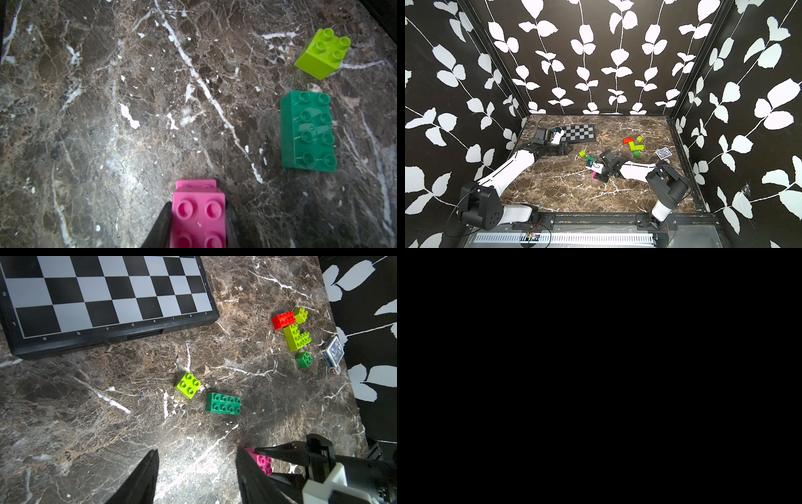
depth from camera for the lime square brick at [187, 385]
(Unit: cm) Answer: 22.7
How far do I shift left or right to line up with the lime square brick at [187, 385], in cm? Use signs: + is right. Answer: -1.3
